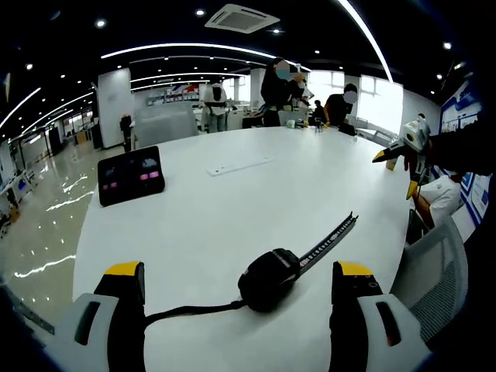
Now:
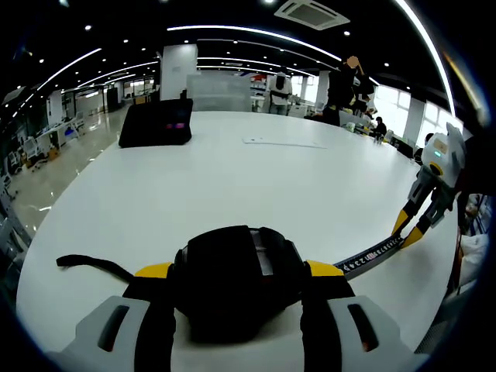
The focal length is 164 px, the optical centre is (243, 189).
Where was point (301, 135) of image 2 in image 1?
[252, 150]
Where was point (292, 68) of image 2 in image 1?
[223, 73]
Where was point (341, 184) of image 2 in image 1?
[298, 191]
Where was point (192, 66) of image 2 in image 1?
[127, 91]
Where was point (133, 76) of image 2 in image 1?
[71, 111]
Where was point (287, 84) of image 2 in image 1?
[223, 93]
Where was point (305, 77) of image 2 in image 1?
[236, 78]
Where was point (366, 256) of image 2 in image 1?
[330, 238]
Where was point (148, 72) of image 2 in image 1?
[85, 105]
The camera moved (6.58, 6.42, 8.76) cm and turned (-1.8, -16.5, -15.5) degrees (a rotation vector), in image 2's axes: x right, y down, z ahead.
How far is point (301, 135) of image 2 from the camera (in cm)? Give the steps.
Match in image 1: (252, 150)
Lens distortion: too large to triangulate
Estimated depth ≈ 63.0 cm
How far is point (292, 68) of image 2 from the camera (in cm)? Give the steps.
Match in image 1: (223, 73)
Lens distortion: too large to triangulate
Estimated depth ≈ 493.9 cm
